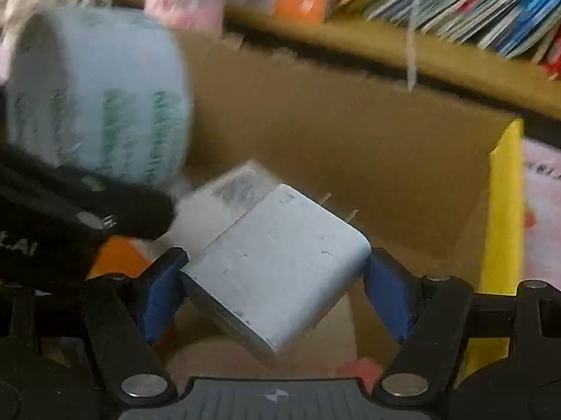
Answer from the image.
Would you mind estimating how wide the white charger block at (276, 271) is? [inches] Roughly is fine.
I'd estimate 2 inches.
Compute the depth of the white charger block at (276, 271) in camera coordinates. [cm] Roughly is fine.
About 12 centimeters.
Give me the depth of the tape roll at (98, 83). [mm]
129 millimeters or so.
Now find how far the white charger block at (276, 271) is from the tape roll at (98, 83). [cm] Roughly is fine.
It comes to 8 centimeters.
